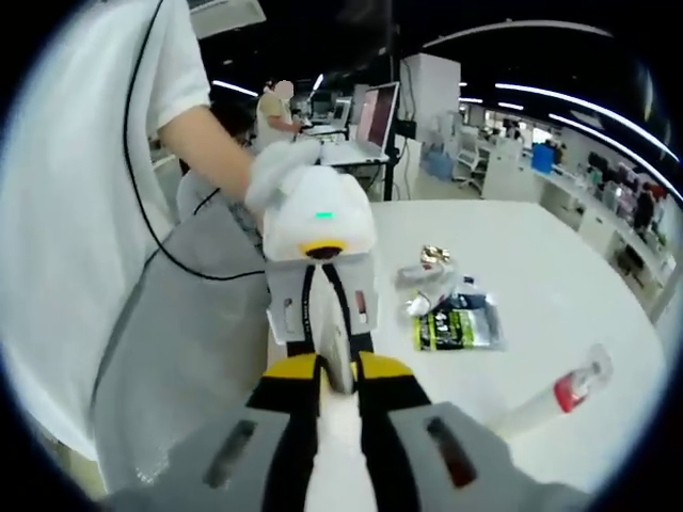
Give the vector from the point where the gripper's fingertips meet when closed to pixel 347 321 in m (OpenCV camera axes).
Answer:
(-0.005, -0.003, 0.041)

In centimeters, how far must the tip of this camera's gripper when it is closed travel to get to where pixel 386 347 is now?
18.1

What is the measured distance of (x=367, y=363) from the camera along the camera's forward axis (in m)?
0.10

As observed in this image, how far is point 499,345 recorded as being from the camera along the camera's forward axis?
0.847ft

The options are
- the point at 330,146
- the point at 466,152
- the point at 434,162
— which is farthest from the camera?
the point at 434,162

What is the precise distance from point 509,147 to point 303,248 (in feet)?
10.53

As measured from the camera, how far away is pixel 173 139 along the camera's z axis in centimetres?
19.6

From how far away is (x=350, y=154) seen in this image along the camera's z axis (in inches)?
27.04

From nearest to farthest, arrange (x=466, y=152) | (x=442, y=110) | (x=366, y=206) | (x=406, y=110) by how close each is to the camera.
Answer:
(x=366, y=206) → (x=466, y=152) → (x=442, y=110) → (x=406, y=110)

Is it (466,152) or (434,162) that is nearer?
(466,152)

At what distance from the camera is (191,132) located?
0.639ft

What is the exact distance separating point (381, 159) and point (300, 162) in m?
0.57

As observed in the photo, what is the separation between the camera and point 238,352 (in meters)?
0.26

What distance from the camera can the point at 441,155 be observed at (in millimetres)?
3090

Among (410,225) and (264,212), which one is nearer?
(264,212)

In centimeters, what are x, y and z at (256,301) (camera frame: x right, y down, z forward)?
(-13.5, 7.7, 34.2)

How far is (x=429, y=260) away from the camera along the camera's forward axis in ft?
1.42

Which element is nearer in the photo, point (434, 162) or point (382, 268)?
point (382, 268)

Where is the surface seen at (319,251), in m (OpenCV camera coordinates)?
(-0.012, -0.002, 0.128)

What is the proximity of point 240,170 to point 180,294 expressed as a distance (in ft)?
0.57

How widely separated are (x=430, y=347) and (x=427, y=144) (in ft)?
14.54

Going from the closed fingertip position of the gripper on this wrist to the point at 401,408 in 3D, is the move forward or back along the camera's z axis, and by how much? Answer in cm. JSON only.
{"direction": "back", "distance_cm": 6.4}

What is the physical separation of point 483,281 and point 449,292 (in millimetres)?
110

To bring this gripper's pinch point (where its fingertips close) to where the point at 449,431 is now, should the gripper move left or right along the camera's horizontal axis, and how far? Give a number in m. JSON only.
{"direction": "right", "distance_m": 0.020}

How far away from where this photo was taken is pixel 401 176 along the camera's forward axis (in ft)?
6.74

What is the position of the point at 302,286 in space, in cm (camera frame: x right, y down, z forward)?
(-2.9, 2.5, 17.1)

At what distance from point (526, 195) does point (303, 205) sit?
9.230 ft
